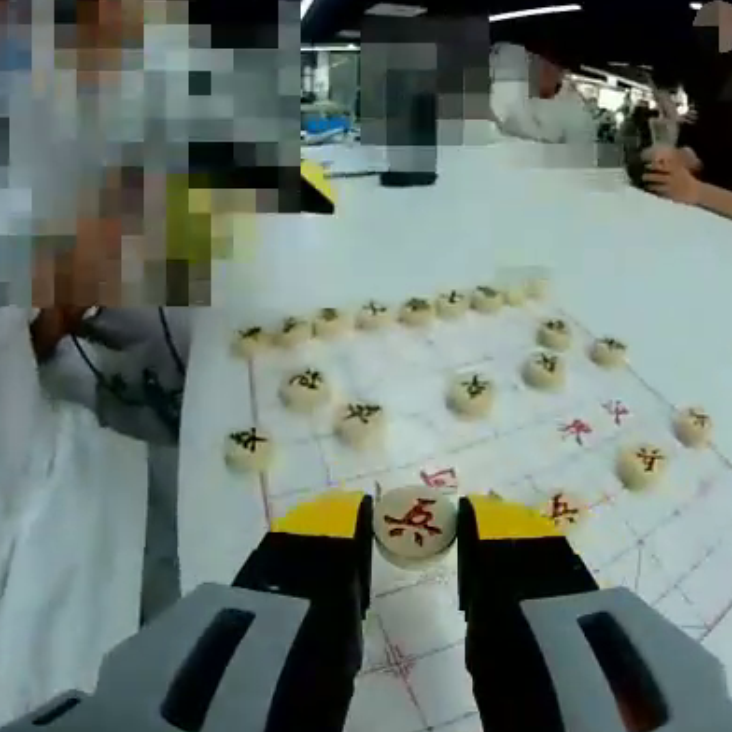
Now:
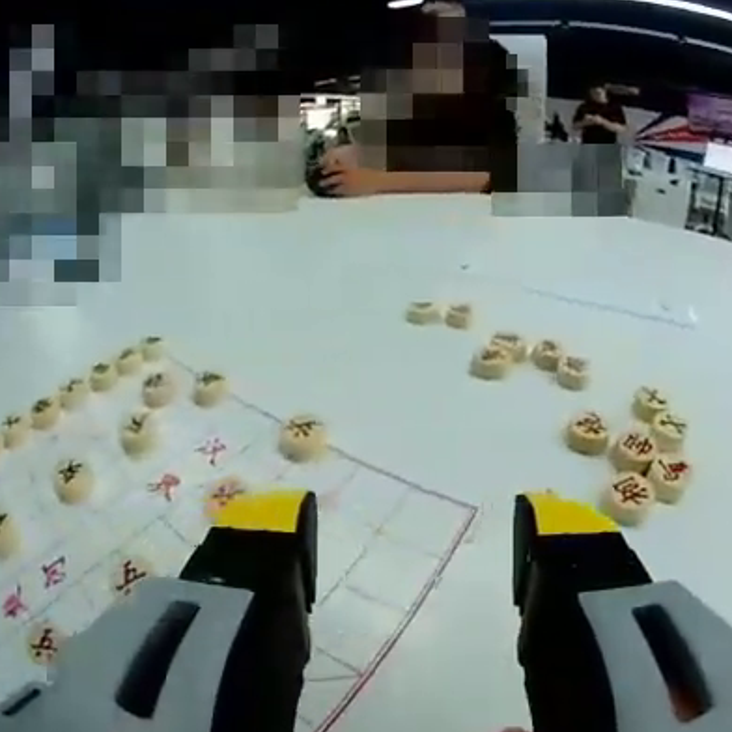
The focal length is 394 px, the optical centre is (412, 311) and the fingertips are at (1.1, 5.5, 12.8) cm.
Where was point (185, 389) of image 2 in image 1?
[579, 343]
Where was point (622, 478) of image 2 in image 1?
out of view
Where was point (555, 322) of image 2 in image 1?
out of view
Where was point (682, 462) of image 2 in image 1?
out of view
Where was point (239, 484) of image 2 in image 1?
[659, 451]
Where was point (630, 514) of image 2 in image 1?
out of view
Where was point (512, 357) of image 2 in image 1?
out of view
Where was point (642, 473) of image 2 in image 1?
out of view
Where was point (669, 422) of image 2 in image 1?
out of view
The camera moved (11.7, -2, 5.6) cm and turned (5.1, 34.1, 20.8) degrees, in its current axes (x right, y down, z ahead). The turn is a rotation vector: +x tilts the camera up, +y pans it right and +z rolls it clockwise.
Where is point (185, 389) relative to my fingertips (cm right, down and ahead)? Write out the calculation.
Match in image 1: (579, 343)
Lens distortion: too large to triangulate
Estimated depth ≈ 24.0 cm
Right of the camera ≈ -15.9 cm
Down from the camera ≈ 5.5 cm
Offset = (right, down, depth) − fingertips = (-15.9, 5.5, 24.0) − (1.1, 5.5, 12.8) = (-17.0, 0.0, 11.2) cm
If I closed now, would that point be between the fingertips? no
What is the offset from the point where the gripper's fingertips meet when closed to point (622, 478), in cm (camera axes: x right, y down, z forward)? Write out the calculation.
Match in image 1: out of view, so can't triangulate
Estimated depth ≈ 16.0 cm
Right of the camera ≈ 10.3 cm
Down from the camera ≈ 8.2 cm
Offset = (right, down, depth) − fingertips = (10.3, 8.2, 16.0) − (1.1, 5.5, 12.8) = (9.2, 2.7, 3.2) cm
If I closed now, would that point be between the fingertips? no
